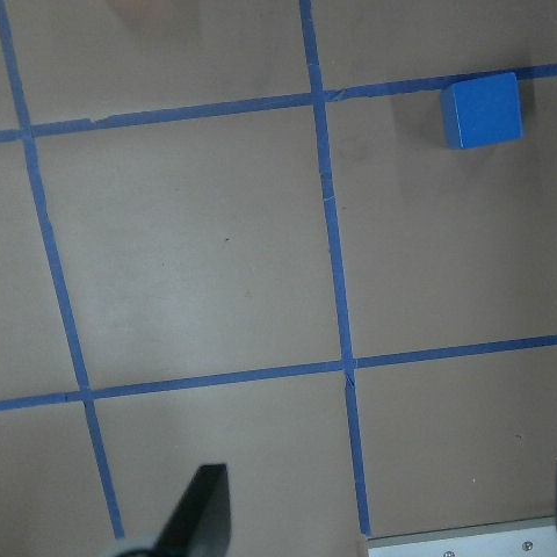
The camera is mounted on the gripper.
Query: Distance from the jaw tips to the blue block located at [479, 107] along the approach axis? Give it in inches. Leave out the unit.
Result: 10.6
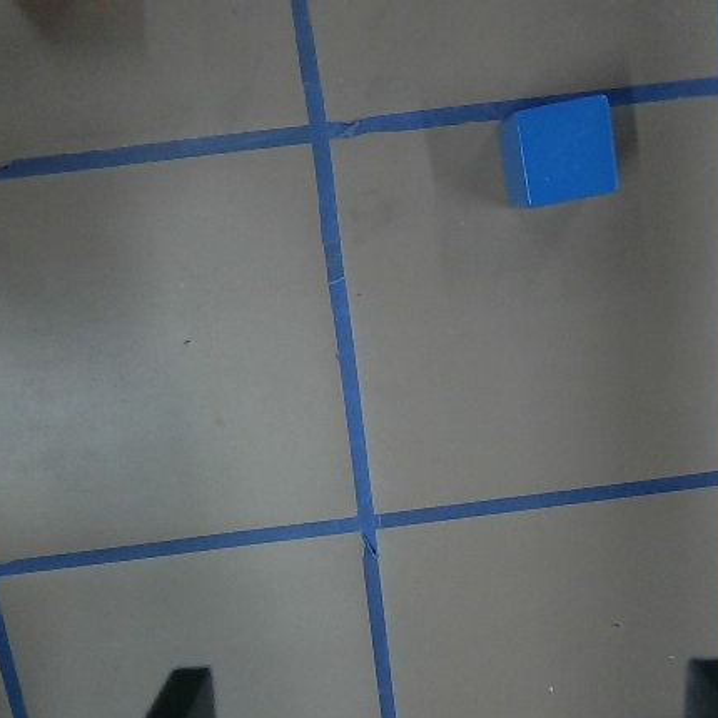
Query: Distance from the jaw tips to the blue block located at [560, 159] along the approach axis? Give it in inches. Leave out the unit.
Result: 10.3
